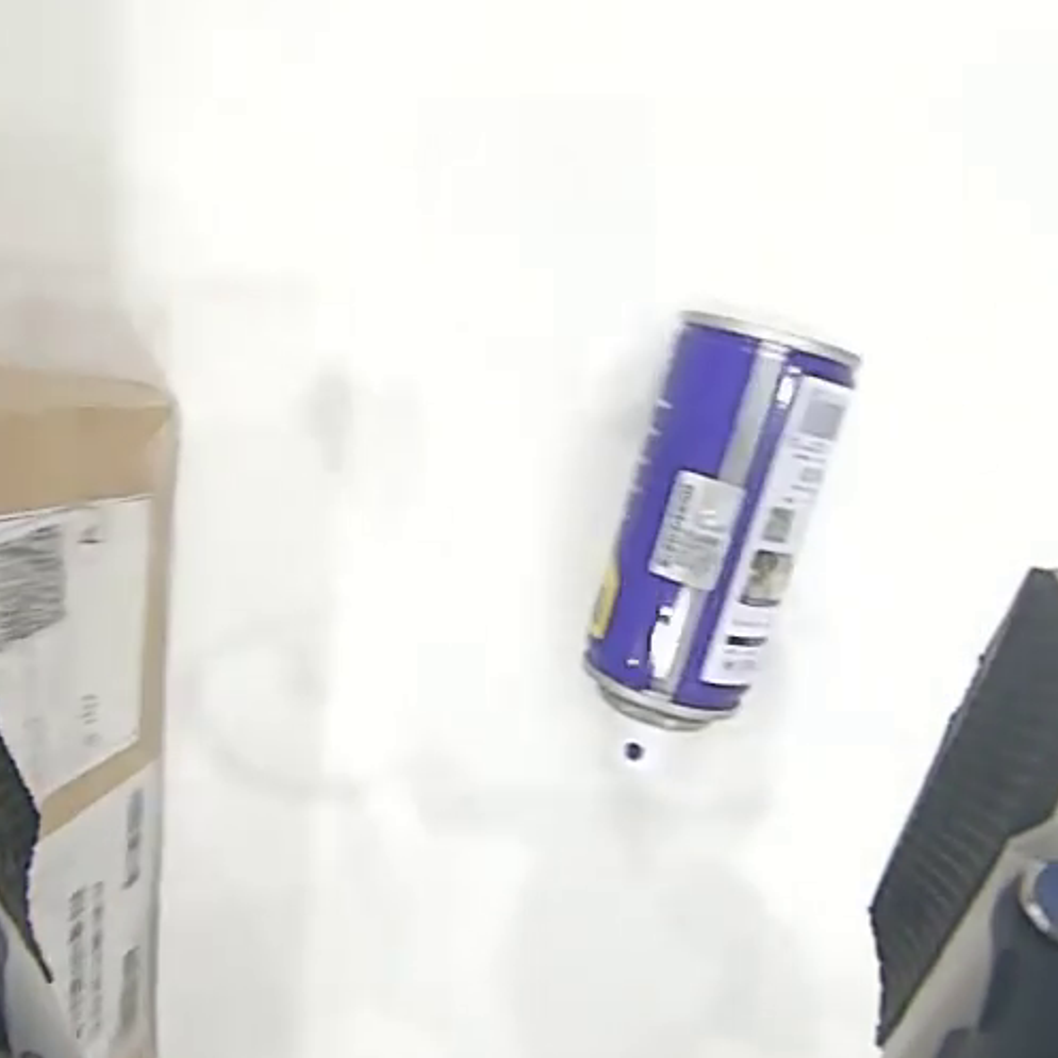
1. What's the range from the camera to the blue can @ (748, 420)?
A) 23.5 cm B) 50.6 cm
A
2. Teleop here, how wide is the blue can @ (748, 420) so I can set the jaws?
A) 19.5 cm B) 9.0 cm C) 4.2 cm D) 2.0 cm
C
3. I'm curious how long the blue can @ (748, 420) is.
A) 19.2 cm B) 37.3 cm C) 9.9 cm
C
